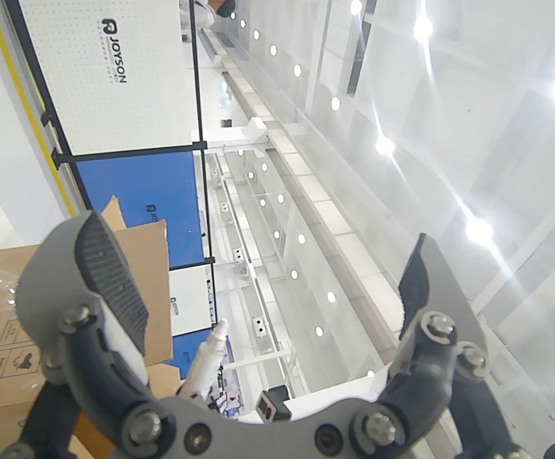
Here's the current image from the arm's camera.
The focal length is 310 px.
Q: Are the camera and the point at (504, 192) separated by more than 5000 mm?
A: no
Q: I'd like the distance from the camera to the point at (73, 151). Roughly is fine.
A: 232 cm
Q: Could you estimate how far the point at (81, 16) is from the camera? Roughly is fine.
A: 177 cm
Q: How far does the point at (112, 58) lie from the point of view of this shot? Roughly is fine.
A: 199 cm
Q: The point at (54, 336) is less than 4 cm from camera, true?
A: no
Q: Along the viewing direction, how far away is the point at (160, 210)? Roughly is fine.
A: 296 cm
